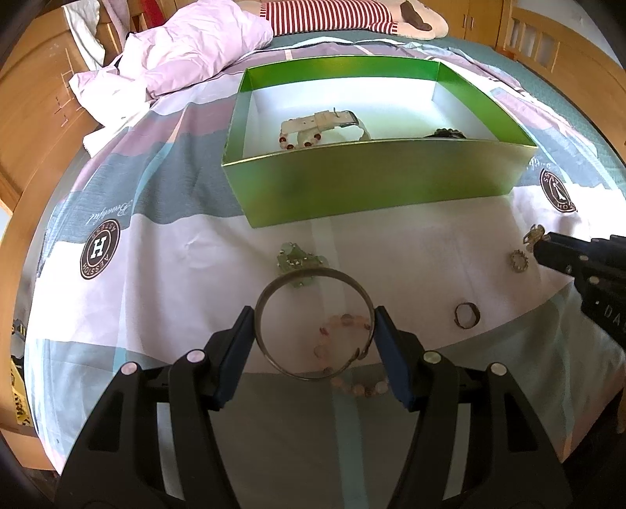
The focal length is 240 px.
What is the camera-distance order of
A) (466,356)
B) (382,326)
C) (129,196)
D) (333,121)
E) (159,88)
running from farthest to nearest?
(159,88) → (129,196) → (333,121) → (466,356) → (382,326)

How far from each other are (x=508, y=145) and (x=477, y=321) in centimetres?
14.3

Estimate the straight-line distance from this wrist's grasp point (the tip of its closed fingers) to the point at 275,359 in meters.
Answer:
0.045

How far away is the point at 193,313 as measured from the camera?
16.0cm

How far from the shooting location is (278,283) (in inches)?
5.03

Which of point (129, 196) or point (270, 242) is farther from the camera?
point (129, 196)

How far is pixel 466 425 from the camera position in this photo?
4.12 inches

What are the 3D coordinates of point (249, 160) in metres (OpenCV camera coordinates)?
(-0.038, -0.053, 0.133)

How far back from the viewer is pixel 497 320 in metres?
0.139

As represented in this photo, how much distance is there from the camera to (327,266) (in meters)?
0.173

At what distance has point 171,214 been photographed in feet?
0.682

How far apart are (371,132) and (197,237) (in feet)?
0.703

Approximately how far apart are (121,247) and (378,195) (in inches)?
10.22

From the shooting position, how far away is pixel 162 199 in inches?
8.66

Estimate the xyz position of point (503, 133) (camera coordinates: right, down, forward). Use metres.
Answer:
(0.203, -0.124, 0.174)

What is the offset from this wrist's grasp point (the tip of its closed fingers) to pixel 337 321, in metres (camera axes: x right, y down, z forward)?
(0.016, 0.013, 0.023)

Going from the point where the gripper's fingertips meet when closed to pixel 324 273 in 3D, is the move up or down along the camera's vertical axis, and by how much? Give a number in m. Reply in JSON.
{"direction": "up", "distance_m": 0.022}

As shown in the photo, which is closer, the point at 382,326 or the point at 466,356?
the point at 382,326

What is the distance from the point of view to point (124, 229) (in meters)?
0.209

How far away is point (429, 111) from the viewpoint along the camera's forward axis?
27.5cm

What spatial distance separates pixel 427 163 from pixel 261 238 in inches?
5.48

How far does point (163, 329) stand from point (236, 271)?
0.076 metres

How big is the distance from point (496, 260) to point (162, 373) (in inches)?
9.25

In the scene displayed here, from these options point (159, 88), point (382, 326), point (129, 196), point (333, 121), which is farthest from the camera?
point (159, 88)

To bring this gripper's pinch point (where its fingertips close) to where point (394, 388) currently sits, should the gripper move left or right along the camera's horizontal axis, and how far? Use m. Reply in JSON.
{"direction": "right", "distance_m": 0.031}

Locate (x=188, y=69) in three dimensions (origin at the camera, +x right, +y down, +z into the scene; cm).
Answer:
(-27.0, -38.8, 36.0)

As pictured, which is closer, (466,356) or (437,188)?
(466,356)
